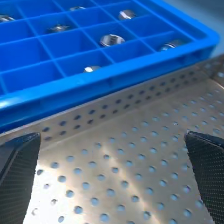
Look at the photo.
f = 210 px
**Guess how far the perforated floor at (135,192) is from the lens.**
around 19.1 cm

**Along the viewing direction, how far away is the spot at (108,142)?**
around 22.2 cm

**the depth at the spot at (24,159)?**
around 7.6 cm

